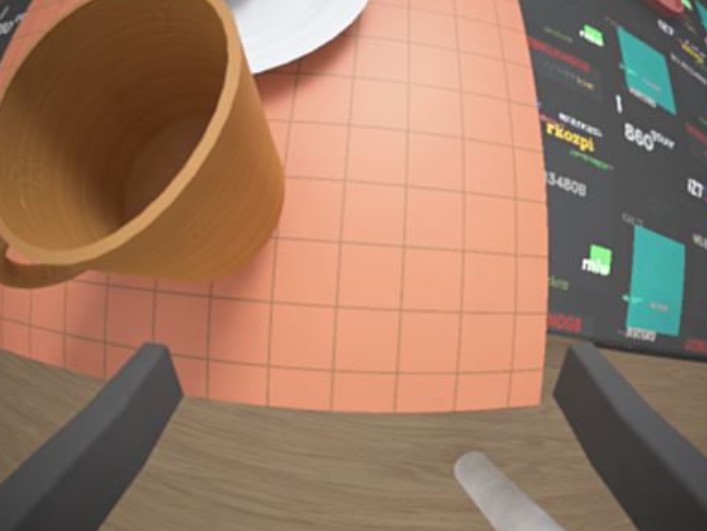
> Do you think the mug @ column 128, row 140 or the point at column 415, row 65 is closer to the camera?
Looks like the mug @ column 128, row 140.
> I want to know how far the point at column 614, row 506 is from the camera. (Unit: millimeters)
816 mm from the camera.
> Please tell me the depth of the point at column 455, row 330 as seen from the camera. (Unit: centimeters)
Its depth is about 16.3 cm.
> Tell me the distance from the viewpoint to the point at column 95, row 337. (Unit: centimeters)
It's about 15.1 cm away.
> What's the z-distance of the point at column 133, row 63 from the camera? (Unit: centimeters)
Around 10.6 cm.
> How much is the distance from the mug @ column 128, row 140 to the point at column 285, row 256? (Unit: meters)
0.092 m
